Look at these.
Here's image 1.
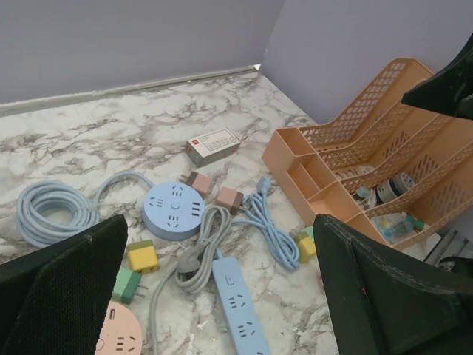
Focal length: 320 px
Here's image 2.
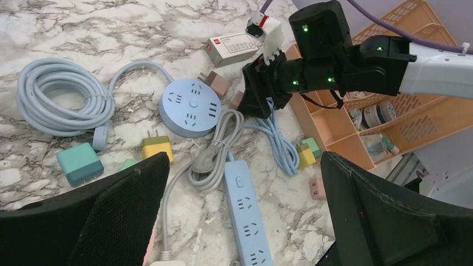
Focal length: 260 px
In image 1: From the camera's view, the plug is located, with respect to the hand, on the left.
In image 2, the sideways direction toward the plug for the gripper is left.
